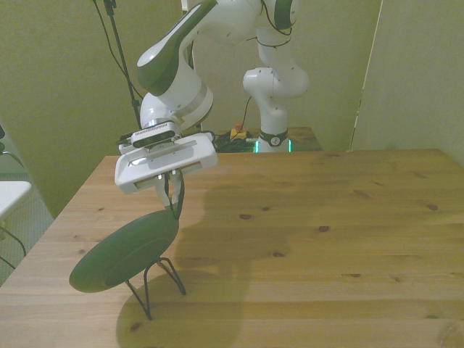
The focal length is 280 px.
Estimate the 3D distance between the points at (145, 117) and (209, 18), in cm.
24.9
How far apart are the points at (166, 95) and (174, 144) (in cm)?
9.8
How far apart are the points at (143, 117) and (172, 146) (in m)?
0.111
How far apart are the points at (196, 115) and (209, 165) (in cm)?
12.9
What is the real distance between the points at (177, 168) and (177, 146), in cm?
5.5
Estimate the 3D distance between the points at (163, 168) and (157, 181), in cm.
2.7
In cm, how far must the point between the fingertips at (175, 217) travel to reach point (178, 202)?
2.5
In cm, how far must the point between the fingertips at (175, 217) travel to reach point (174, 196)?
3.7
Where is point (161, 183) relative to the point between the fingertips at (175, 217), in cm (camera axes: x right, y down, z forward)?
-3.3, -5.7, 3.7
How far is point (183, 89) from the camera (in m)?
0.555
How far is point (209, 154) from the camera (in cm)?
53.1
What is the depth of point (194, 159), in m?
0.529
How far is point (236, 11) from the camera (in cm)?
62.9
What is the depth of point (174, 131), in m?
0.571
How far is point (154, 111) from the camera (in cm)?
60.4
